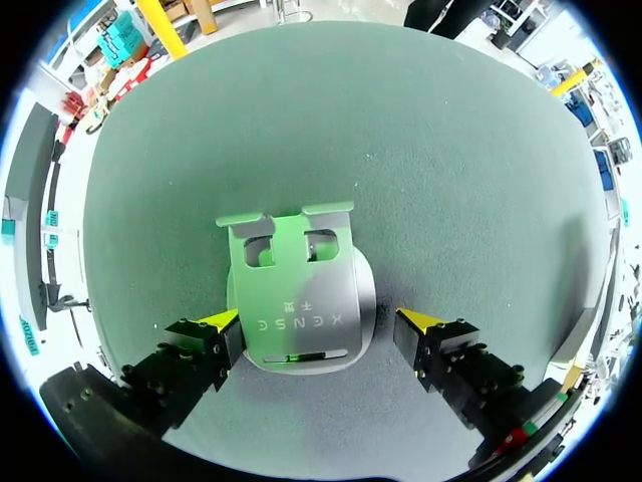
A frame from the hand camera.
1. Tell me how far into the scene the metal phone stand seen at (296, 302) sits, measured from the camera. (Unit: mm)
I'd say 93 mm.
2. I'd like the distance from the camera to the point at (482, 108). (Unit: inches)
Approximately 5.1 in.
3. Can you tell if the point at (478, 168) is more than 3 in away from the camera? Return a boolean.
True
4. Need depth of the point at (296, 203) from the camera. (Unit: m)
Approximately 0.115 m.
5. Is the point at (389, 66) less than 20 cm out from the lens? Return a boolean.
True
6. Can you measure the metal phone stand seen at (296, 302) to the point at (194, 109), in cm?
Roughly 15.4 cm in a straight line.
